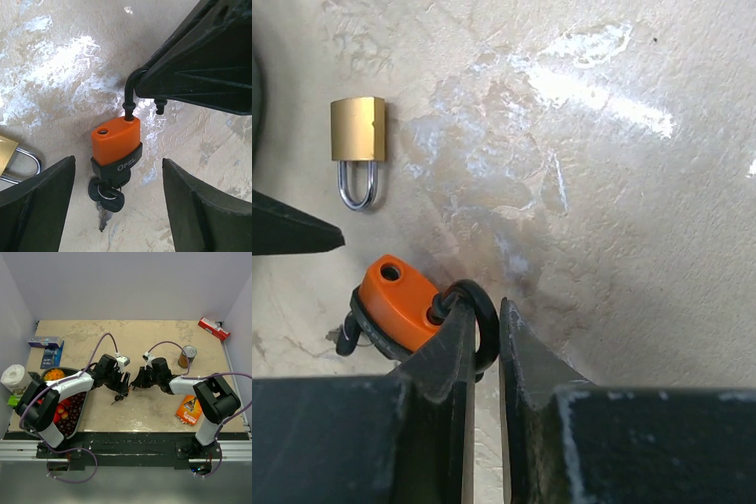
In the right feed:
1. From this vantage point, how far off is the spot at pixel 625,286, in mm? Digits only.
151
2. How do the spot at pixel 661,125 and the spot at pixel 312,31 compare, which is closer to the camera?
spot at pixel 661,125
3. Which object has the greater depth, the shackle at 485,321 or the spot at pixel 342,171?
spot at pixel 342,171
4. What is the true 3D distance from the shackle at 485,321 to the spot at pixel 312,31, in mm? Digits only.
216
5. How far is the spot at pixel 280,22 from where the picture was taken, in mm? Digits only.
257
